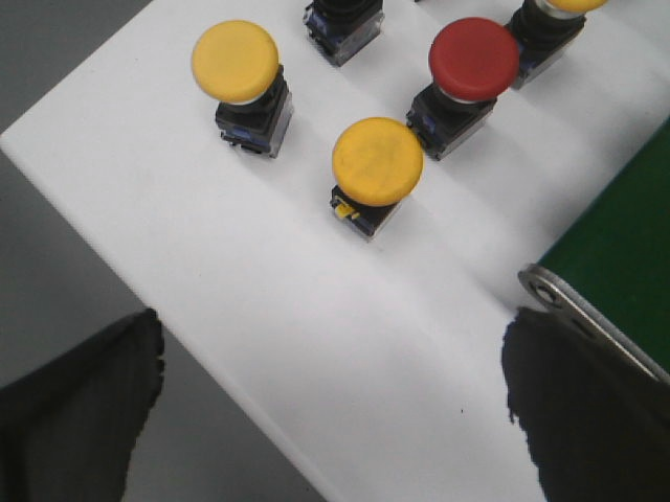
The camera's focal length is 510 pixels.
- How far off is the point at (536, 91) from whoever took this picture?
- 296 mm
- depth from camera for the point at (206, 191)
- 289 mm
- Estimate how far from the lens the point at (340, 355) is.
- 268 mm
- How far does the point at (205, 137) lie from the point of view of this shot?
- 296 mm
